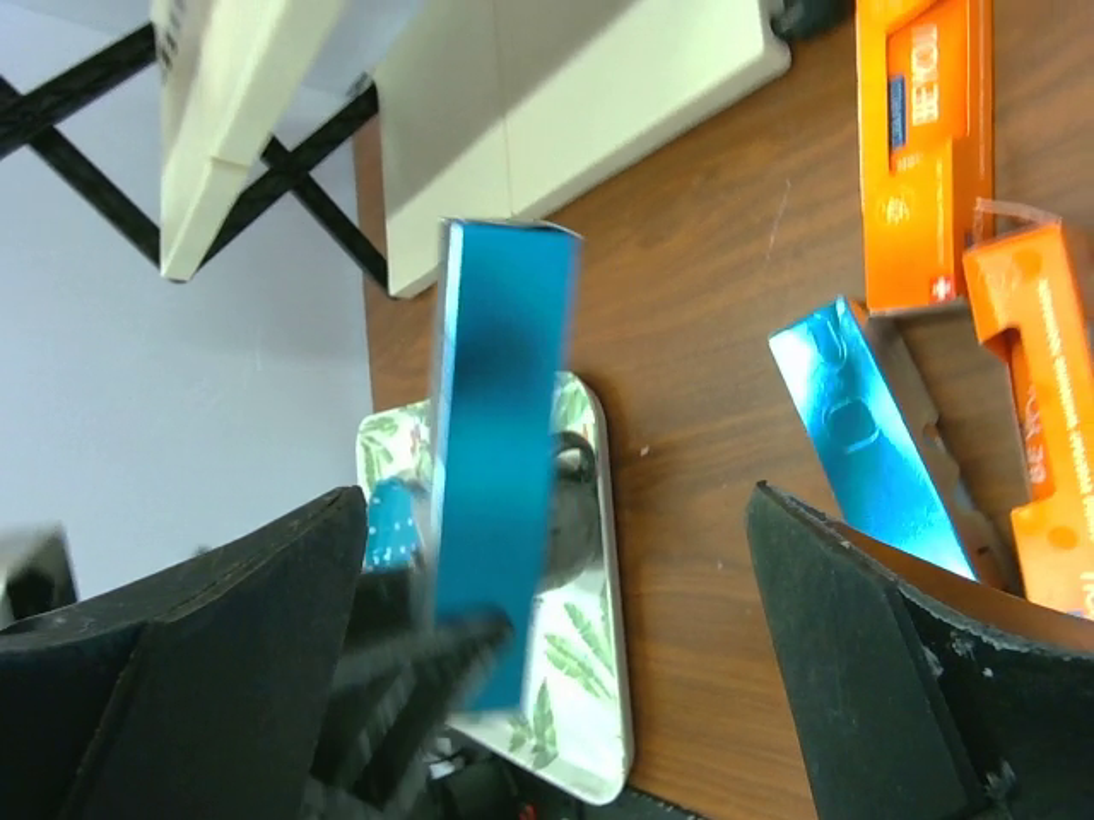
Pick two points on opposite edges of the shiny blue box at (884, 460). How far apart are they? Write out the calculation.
True size ≈ 4.6 cm
Edge pixels: (830, 486), (937, 435)
Size in pixels = √((937 − 830)² + (486 − 435)²) = 119 px
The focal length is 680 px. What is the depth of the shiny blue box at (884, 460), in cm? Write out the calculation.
Distance = focal length × true size / size in pixels = 680 × 4.6 / 119 = 26.3 cm
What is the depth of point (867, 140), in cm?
28.1
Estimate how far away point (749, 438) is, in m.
0.373
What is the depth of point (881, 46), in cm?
27.6
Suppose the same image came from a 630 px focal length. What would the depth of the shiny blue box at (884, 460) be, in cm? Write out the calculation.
Distance = focal length × true size / size in pixels = 630 × 4.6 / 119 = 24.4 cm
